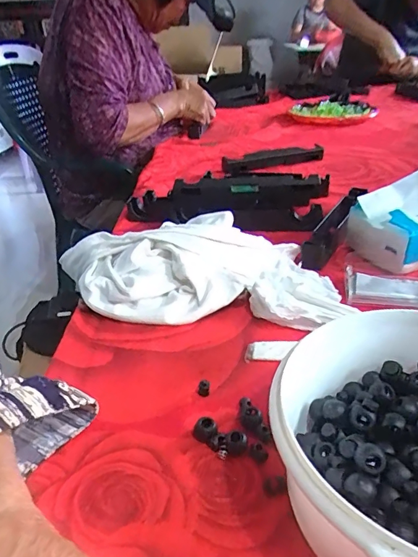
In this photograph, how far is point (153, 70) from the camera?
90.1cm

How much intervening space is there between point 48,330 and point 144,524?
2.279 feet

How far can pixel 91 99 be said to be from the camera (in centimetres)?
79.9

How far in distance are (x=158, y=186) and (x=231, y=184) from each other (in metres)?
0.206

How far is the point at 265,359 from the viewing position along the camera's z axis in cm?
35.4

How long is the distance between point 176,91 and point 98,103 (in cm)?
23.5

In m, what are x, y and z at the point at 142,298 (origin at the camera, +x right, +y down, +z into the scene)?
(-0.062, 0.019, 0.401)

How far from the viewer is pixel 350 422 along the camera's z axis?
0.256 meters

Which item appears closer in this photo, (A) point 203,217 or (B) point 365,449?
(B) point 365,449

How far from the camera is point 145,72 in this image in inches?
34.82

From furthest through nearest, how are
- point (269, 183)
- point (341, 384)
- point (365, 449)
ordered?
point (269, 183)
point (341, 384)
point (365, 449)

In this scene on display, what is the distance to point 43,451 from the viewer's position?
0.285m

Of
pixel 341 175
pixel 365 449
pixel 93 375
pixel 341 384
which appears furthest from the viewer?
pixel 341 175

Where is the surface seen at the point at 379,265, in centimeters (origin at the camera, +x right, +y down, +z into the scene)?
(18.1, -1.4, 45.9)

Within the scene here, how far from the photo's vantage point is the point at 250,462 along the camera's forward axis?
0.901ft

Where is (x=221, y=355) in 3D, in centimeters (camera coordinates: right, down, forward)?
(1.1, 6.5, 36.3)

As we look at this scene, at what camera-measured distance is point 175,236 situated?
435mm

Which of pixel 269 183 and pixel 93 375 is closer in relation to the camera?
pixel 93 375

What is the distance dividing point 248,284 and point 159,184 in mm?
395

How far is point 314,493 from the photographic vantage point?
0.589 feet

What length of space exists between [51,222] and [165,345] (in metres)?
2.407

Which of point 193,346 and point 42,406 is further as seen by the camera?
point 193,346

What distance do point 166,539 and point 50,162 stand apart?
2.844ft
